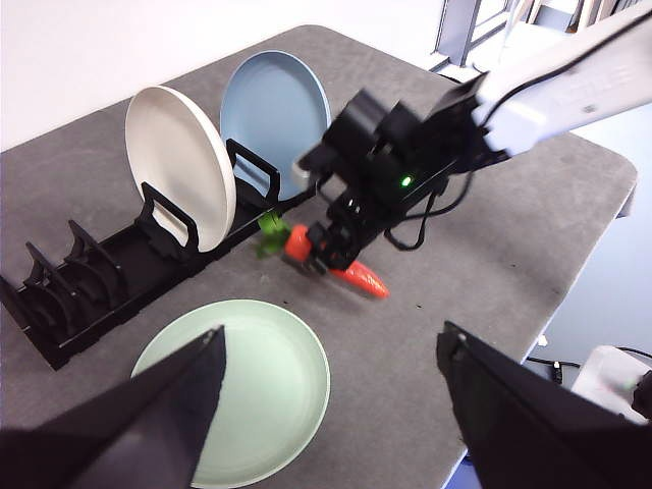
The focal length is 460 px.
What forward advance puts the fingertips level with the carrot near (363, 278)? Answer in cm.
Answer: 39.8 cm
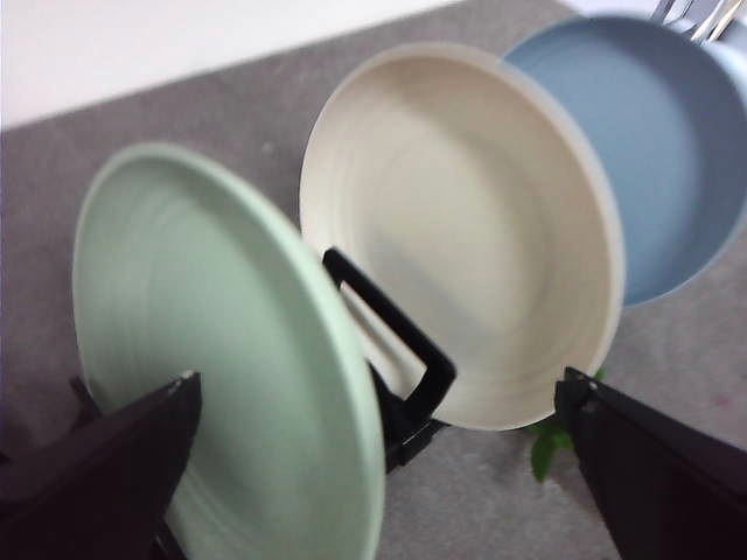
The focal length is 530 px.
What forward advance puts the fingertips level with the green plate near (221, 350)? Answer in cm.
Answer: 8.4 cm
